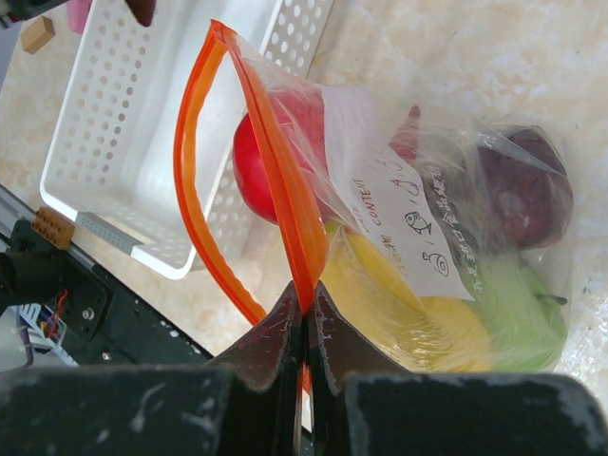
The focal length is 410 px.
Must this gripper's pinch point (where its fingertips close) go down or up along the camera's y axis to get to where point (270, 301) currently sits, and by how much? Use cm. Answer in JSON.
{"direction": "down", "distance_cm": 4.8}

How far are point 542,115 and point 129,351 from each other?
0.463 m

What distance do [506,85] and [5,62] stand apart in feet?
2.304

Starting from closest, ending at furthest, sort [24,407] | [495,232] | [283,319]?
1. [24,407]
2. [283,319]
3. [495,232]

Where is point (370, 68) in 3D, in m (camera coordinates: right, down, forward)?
(0.059, -0.139, 0.357)

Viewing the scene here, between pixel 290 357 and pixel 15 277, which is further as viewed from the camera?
pixel 15 277

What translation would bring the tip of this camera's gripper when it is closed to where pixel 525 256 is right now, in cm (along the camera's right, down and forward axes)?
(15.7, -0.2, 13.7)

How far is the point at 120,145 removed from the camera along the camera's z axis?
46.1cm

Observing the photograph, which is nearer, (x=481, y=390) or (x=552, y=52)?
(x=481, y=390)

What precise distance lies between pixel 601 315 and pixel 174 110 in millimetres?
433

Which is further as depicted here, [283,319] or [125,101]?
[125,101]

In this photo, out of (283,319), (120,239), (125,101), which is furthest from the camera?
(125,101)

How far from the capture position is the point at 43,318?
1.740 ft

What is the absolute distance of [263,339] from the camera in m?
0.091

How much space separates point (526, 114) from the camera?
0.989 feet

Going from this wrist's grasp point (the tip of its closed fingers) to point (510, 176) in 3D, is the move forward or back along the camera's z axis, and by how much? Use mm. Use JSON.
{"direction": "forward", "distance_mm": 136}

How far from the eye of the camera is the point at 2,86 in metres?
0.643

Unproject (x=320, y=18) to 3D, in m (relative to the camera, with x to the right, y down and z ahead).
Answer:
(0.015, -0.184, 0.360)

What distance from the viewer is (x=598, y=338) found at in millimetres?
276

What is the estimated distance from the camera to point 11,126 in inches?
22.98

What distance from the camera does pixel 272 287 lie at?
0.390m

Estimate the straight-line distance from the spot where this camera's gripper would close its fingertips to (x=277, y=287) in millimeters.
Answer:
242

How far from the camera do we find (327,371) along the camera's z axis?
7.2cm

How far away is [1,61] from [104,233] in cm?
45.2

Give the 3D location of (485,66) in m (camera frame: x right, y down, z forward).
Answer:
(0.142, -0.127, 0.315)

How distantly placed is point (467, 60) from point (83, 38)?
0.350 meters

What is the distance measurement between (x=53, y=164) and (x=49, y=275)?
153 mm
